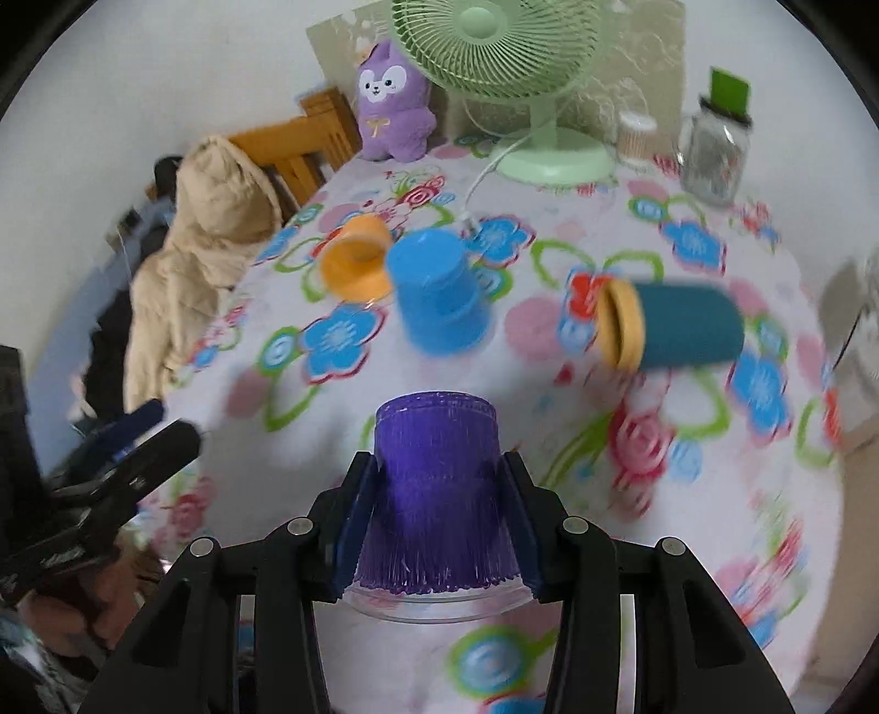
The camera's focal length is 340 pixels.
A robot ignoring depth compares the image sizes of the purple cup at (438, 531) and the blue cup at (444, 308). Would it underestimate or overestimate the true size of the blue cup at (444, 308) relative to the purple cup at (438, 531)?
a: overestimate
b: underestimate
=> b
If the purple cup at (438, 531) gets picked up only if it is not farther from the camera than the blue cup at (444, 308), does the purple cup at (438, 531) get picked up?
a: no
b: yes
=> b
